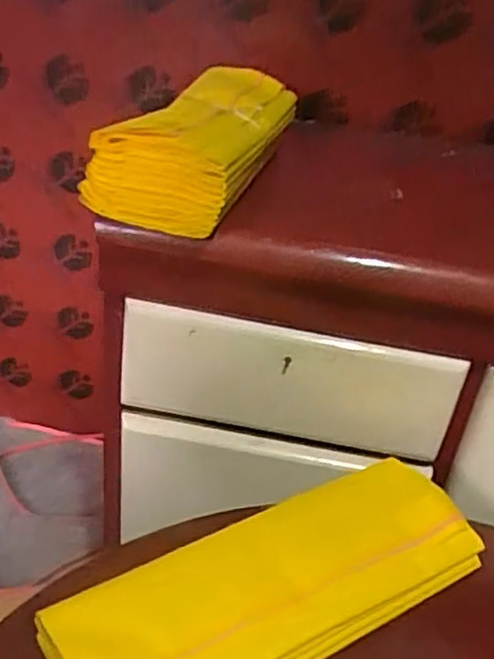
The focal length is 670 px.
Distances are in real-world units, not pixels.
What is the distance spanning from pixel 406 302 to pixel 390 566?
0.225 m

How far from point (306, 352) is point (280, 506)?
0.154 m

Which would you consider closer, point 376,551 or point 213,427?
point 376,551

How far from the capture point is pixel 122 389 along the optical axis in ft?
2.330

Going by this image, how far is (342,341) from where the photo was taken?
648mm

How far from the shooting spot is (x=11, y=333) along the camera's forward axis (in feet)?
4.428

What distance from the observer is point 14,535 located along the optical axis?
116.9 centimetres

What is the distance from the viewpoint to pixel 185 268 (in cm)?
62.0

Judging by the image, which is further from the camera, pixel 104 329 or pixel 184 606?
pixel 104 329

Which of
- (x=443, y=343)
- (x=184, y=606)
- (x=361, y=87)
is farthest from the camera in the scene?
(x=361, y=87)

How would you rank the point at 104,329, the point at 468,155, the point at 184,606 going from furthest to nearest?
1. the point at 104,329
2. the point at 468,155
3. the point at 184,606

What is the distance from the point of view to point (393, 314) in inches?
24.34

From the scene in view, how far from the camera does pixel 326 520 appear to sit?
56.5 cm

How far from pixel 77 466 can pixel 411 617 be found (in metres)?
0.956

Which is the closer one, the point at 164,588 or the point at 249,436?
the point at 164,588

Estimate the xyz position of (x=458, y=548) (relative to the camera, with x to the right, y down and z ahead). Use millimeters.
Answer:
(178, 185, 570)

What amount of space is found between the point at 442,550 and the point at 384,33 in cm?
75.8

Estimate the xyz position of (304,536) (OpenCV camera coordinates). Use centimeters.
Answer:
(4.7, 17.0, 54.7)

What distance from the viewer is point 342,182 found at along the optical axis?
3.635ft

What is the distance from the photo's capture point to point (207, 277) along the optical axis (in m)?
0.624

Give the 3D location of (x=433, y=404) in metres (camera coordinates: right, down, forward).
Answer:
(0.182, 0.074, 0.667)

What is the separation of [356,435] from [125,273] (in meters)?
0.288

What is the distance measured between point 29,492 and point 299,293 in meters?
0.848
